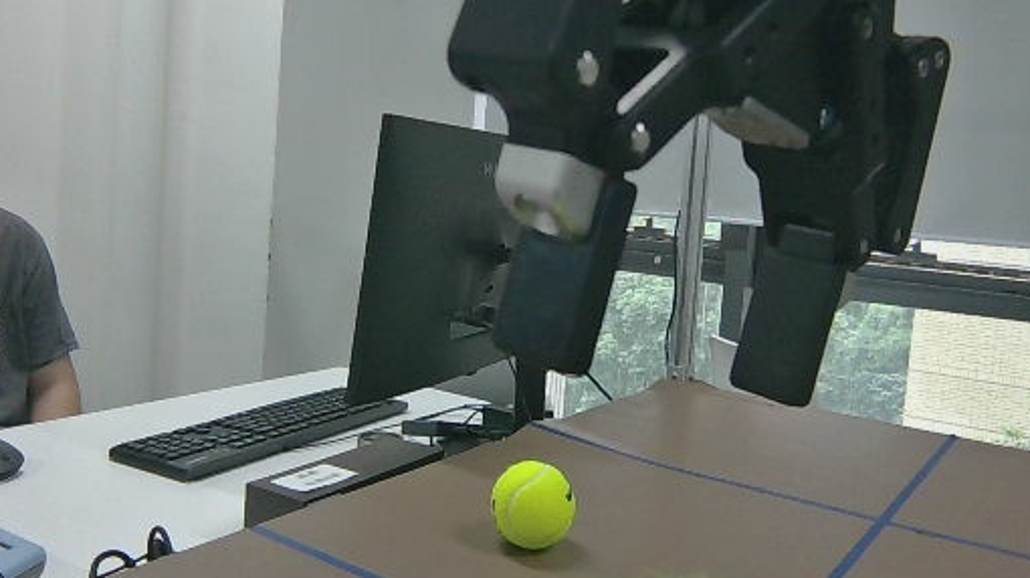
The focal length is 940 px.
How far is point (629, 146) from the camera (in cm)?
17.5
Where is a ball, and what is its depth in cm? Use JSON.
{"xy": [532, 504], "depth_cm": 72.4}
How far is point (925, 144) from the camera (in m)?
0.262
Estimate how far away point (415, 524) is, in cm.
77.0
